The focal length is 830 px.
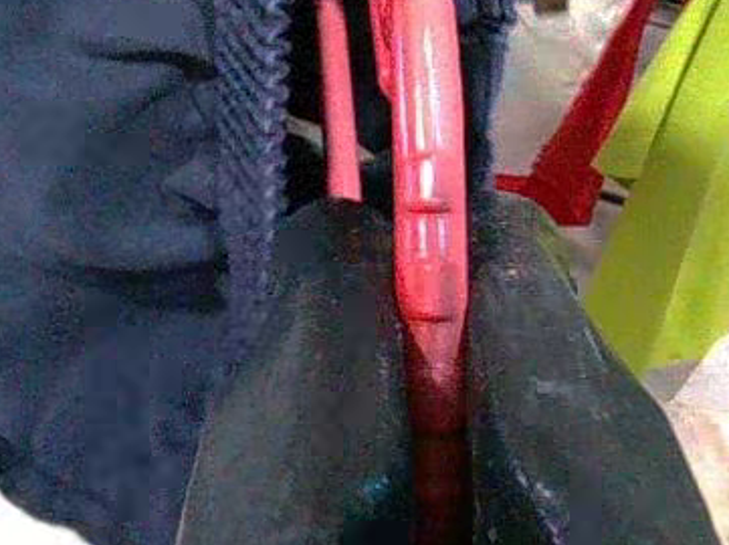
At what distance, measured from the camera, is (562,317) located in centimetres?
6.9

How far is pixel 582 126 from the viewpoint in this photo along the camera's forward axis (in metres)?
0.77

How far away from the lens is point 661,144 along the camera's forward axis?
719 mm

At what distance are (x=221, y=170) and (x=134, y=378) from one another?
6.5 centimetres

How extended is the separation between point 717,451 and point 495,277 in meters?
1.05

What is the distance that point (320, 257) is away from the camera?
0.07m

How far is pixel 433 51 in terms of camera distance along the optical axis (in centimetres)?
6.9

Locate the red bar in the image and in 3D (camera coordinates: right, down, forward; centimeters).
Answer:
(423, 120), at (0.5, -1.3, 7.0)

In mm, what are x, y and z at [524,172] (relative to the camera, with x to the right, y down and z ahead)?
(153, -97, 785)

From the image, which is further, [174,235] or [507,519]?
[174,235]

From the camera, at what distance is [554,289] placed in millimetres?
72

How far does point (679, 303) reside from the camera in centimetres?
82.6

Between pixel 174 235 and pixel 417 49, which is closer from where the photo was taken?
pixel 417 49

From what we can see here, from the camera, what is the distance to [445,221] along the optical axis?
2.78 inches

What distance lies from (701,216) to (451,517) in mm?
745

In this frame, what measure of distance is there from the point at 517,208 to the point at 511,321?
0.02m

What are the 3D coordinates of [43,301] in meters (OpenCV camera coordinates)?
(-0.074, 0.007, 0.188)
